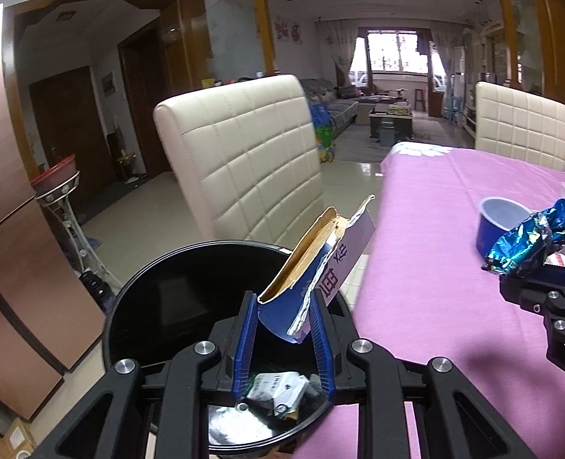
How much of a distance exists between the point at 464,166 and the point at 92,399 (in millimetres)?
612

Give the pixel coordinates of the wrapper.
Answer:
[537, 234]

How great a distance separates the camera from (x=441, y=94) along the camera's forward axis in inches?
164.29

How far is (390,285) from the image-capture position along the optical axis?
230mm

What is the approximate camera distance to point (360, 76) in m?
4.758

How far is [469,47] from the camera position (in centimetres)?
300.6

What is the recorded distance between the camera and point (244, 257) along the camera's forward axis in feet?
0.925

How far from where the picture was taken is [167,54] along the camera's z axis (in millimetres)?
2003

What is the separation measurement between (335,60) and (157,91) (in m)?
3.825

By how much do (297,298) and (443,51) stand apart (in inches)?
231.82

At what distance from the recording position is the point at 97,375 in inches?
34.33

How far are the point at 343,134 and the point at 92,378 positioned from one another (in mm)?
3805

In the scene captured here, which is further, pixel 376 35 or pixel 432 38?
pixel 376 35

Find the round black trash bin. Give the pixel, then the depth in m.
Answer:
(162, 295), 0.241 m

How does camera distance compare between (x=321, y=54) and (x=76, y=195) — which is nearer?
(x=76, y=195)

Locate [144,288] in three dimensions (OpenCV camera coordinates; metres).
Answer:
(-0.131, 0.055, 0.223)

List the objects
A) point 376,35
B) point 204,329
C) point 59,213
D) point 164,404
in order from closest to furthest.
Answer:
1. point 164,404
2. point 204,329
3. point 59,213
4. point 376,35

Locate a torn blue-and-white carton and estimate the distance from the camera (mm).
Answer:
[321,264], 132 mm

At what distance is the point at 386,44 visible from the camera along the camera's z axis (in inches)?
163.46

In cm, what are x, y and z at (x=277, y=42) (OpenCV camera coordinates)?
(-8.0, -283.1, 328.9)
